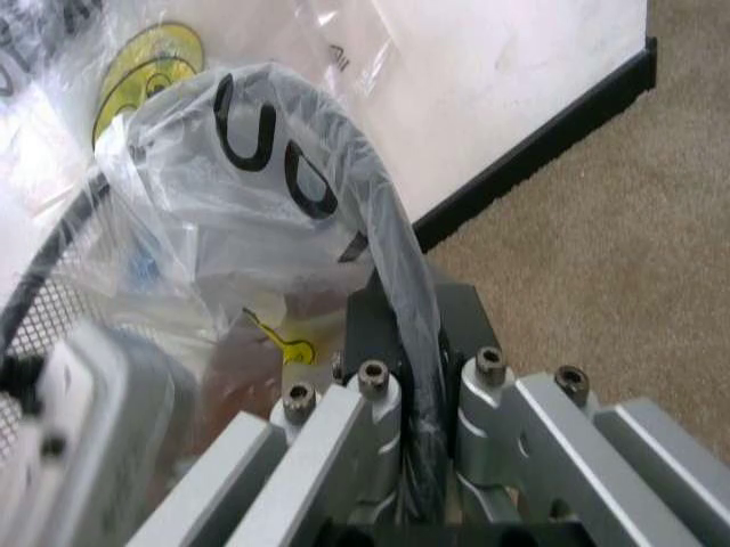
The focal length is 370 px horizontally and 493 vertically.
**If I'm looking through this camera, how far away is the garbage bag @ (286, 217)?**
~13.9 cm

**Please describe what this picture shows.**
A metallic gripper is positioned at the rim of a mesh container lined with a translucent, printed plastic bag, beside a white surface with a black edge and a beige carpet.

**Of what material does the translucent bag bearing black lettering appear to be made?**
Thin plastic

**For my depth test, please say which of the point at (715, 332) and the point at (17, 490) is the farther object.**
The point at (715, 332)

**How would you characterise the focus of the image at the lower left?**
The grey object at the lower left is noticeably blurred.

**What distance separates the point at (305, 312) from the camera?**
~15.4 cm

